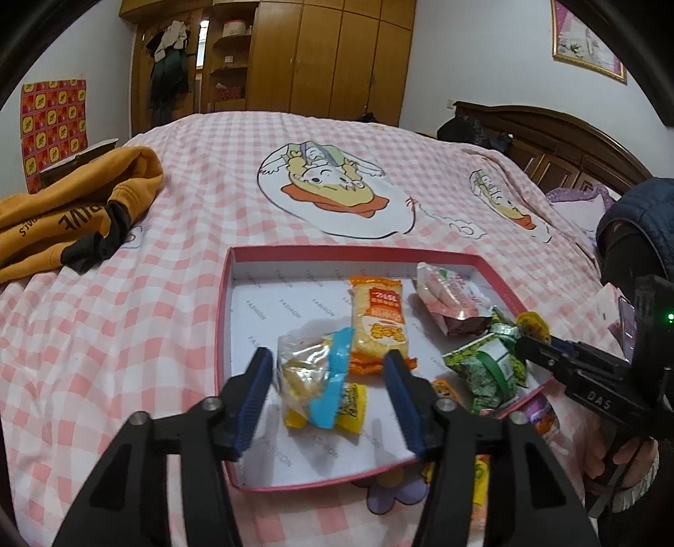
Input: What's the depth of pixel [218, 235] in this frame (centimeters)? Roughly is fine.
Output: 28 centimeters
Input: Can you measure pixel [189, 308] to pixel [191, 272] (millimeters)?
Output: 47 millimeters
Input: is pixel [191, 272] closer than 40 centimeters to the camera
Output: yes
